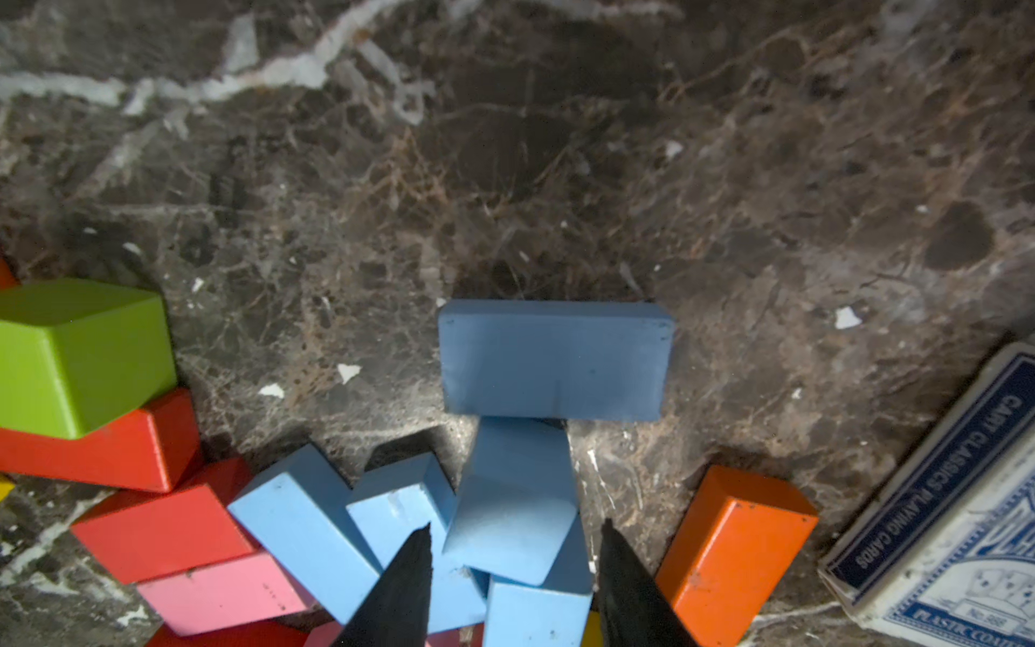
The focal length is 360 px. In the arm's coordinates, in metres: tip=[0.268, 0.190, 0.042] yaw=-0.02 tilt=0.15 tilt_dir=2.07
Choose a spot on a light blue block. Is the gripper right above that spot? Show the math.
Light blue block: at (515, 495)
Where the gripper would land: (515, 535)
Offset right in the image ≈ 0.000 m
Offset up in the image ≈ 0.013 m
Image right, in the arm's axes = (cos(yaw), sin(yaw)) = (cos(-0.02), sin(-0.02)) = (1.000, -0.020)
Image up, in the arm's axes = (-sin(yaw), cos(yaw)) = (0.020, 1.000)
Move = offset right × image right + offset up × image up = 0.000 × (1.000, -0.020) + 0.013 × (0.020, 1.000) = (0.000, 0.013) m
New position = tip + move = (0.268, 0.190) + (0.000, 0.013) = (0.268, 0.203) m
Distance to move = √(0.000² + 0.013²) = 0.013 m
Lined up (within 0.02 m)? 0.013 < 0.02, so yes
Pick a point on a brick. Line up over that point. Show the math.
Brick: at (749, 522)
Where the gripper would land: (515, 535)
Offset right in the image ≈ 0.070 m
Offset up in the image ≈ -0.007 m (as if seen from straight overhead; perspective puts the point's pixel above the landing spot)
Image right, in the arm's axes = (cos(yaw), sin(yaw)) = (cos(-0.02), sin(-0.02)) = (1.000, -0.020)
Image up, in the arm's axes = (-sin(yaw), cos(yaw)) = (0.020, 1.000)
Move = offset right × image right + offset up × image up = 0.070 × (1.000, -0.020) + (-0.007) × (0.020, 1.000) = (0.070, -0.008) m
New position = tip + move = (0.268, 0.190) + (0.070, -0.008) = (0.338, 0.182) m
Distance to move = √(0.070² + (-0.008)²) = 0.070 m
Already lined up (within 0.02 m)? 0.070 ≥ 0.02, so no
